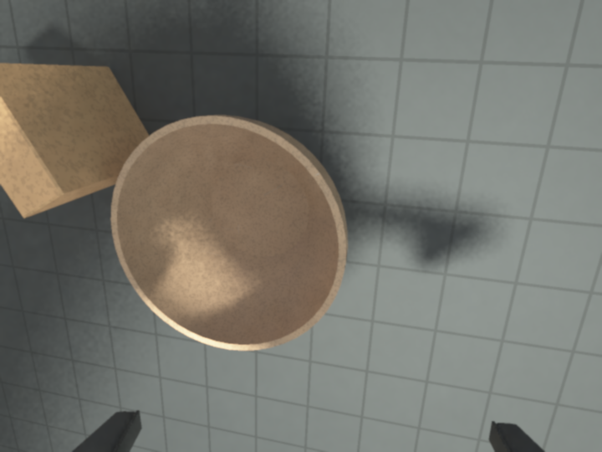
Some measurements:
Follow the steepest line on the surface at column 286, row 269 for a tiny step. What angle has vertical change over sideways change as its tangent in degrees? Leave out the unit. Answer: 51
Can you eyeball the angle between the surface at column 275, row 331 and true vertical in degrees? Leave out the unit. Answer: 5
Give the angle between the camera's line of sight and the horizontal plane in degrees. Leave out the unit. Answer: 67
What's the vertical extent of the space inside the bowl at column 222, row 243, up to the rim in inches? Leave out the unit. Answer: 1.9
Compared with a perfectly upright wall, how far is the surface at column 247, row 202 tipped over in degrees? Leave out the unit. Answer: 90
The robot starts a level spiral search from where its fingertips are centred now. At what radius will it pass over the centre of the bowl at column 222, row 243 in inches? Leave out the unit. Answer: 2.4
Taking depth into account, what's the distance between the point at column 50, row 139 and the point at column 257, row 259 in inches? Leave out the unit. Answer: 4.2
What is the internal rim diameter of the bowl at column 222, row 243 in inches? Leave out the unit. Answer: 3.7
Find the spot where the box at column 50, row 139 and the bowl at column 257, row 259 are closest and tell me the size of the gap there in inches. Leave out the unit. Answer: 0.3
